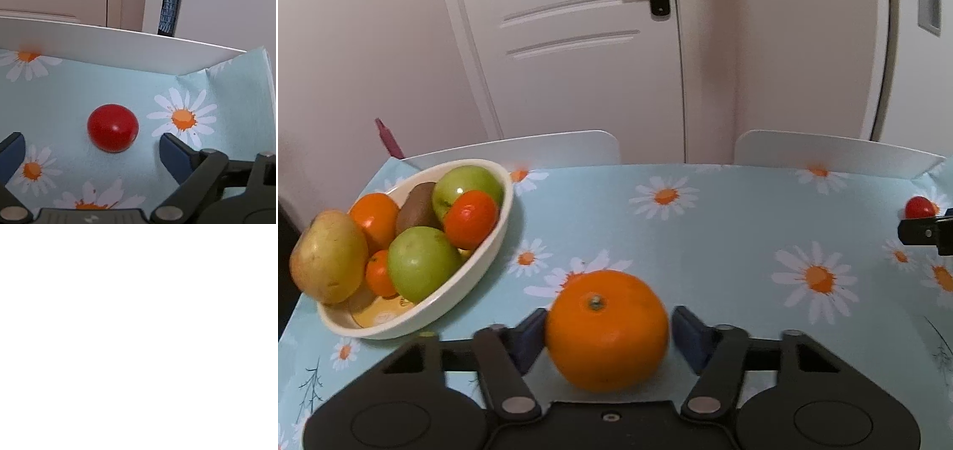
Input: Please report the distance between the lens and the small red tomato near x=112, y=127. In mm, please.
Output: 165 mm
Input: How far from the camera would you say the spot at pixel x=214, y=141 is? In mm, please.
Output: 185 mm
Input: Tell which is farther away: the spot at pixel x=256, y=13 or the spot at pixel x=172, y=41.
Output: the spot at pixel x=256, y=13
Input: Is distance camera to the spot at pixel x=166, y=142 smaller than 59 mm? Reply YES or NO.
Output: NO
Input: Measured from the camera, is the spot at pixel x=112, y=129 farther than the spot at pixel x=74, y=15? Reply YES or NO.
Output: NO
